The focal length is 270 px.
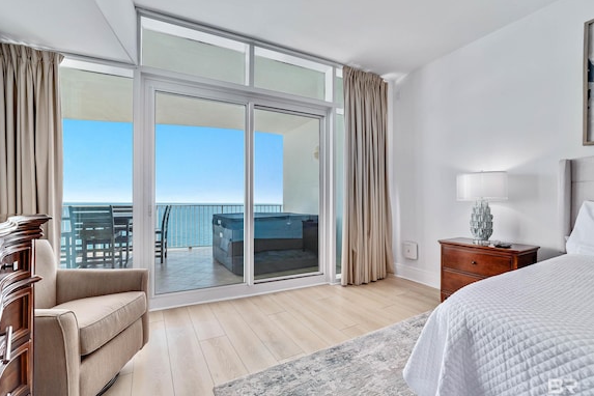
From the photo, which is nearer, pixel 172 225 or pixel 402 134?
pixel 172 225

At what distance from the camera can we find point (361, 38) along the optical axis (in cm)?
296

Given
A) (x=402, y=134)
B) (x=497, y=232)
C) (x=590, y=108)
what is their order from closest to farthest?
1. (x=590, y=108)
2. (x=497, y=232)
3. (x=402, y=134)

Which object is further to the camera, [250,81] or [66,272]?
[250,81]

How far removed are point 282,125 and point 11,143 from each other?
2436 mm

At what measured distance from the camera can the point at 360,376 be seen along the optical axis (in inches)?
63.1

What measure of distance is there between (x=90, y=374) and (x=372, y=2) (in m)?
3.21

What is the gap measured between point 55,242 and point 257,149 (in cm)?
202

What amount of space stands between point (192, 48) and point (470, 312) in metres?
3.10

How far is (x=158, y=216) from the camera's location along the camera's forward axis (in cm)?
268

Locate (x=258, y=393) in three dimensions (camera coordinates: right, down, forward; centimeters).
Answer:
(-21, 105, 145)

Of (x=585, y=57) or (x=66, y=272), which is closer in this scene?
(x=66, y=272)

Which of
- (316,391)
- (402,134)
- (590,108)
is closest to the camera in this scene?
(316,391)

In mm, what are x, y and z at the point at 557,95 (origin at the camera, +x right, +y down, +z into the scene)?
(2222, -873, 2469)

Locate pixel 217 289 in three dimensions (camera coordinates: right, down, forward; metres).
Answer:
(-0.84, 0.97, 2.83)

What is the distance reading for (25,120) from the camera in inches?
81.3

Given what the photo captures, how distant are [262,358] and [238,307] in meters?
0.93

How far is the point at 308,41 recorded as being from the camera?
118 inches

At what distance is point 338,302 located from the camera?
2.86 meters

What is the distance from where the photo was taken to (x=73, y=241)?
7.70 feet

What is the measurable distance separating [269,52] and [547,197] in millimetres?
3079

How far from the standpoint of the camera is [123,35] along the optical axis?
2.13 metres

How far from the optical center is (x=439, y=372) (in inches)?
42.4
